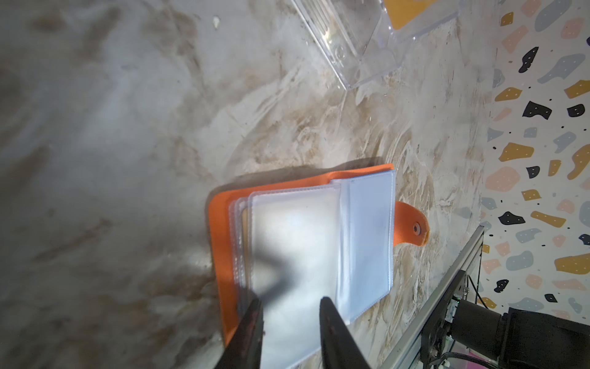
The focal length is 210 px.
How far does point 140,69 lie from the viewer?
0.068 meters

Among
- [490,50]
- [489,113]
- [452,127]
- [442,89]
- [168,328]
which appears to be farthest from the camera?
[489,113]

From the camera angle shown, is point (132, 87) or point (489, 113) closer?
point (132, 87)

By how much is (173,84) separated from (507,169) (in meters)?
0.698

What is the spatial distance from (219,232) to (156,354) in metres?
0.048

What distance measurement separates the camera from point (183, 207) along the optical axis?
80 millimetres

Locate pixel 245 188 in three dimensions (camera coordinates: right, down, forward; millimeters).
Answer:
(-21, -2, 94)

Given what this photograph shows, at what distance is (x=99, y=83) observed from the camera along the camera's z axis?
62 mm

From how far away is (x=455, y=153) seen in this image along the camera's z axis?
30.9 cm

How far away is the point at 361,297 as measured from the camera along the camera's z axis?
6.00 inches

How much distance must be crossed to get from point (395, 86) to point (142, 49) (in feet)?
0.587

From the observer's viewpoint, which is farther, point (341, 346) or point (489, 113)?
point (489, 113)

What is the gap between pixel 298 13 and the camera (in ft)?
0.343

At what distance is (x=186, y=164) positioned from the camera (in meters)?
0.079

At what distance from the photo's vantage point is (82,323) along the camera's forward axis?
0.213ft

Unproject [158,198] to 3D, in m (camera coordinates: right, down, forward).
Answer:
(-0.048, 0.001, 0.075)

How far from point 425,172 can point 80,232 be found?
11.10 inches

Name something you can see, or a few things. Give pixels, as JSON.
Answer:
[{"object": "acrylic stand", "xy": [360, 48]}]
